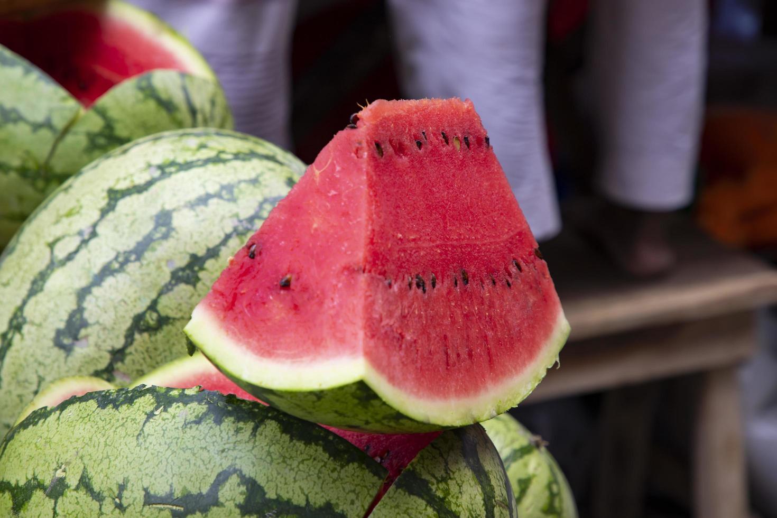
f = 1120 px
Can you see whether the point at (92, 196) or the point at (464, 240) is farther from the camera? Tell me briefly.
That would be the point at (92, 196).
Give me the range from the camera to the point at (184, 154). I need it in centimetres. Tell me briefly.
I'd say 67.0 centimetres.
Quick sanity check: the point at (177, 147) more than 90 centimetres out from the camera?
nope
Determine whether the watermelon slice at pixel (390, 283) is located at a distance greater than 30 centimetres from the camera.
yep
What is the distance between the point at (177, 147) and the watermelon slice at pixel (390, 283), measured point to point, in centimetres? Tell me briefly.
It's about 22.0 centimetres.
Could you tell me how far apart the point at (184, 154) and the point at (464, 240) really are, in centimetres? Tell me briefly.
They're about 21.2 centimetres apart.
